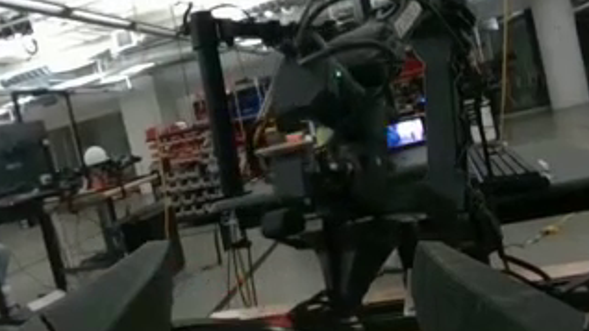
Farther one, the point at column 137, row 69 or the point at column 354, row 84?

The point at column 137, row 69.

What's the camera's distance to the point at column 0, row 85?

16 feet.

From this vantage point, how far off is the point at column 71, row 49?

16 feet.

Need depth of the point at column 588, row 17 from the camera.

17 feet.

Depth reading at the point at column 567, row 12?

16 feet.

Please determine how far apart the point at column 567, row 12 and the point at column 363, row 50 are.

17 feet.

